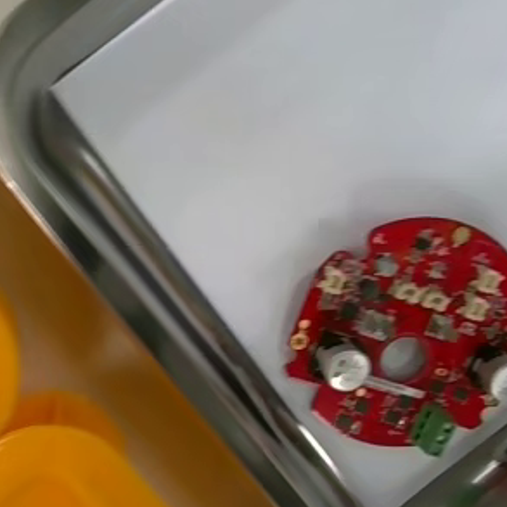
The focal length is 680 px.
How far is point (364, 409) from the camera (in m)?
0.262
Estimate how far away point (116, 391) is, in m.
0.256
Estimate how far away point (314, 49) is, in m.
0.240
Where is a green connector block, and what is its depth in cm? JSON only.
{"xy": [431, 428], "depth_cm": 26.0}
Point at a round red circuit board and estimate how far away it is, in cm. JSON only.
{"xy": [455, 296], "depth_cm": 24.9}
